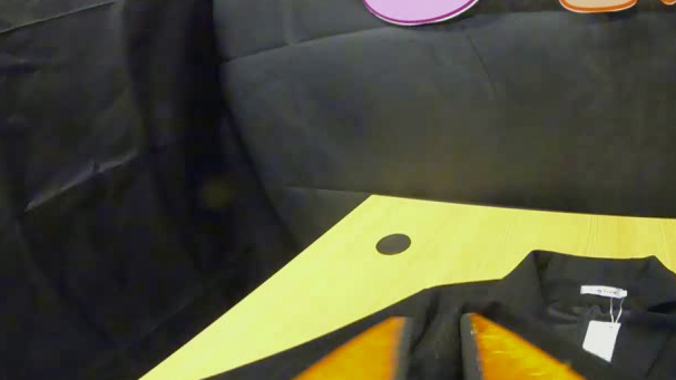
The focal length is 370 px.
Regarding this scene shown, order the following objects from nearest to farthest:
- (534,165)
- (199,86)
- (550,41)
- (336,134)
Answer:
(550,41), (534,165), (336,134), (199,86)

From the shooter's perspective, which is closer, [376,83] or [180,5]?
[376,83]

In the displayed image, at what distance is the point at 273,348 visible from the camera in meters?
0.38

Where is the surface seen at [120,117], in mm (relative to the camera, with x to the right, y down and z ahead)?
(-491, -175, 690)

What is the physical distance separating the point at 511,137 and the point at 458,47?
0.19 meters

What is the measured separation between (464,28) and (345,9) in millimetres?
239

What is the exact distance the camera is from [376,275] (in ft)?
1.55

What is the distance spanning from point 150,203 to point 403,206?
59.0 centimetres

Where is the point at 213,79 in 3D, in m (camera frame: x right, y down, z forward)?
(-0.351, -0.330, 0.917)

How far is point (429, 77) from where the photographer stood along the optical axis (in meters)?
0.58

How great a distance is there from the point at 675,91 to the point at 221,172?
1.02 m

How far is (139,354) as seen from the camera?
0.73 meters

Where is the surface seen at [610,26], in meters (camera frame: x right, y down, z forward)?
(0.363, -0.273, 0.363)

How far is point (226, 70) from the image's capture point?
35.83 inches

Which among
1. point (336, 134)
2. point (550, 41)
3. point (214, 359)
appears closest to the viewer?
point (214, 359)

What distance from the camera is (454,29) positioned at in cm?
51.6

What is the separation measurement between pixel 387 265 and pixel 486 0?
47.3cm

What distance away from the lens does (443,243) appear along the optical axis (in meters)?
0.50

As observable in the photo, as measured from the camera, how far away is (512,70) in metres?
0.49

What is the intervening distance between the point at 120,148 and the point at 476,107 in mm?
720

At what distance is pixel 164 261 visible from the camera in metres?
0.84

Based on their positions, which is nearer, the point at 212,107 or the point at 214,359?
the point at 214,359

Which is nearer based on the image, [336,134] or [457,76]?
[457,76]
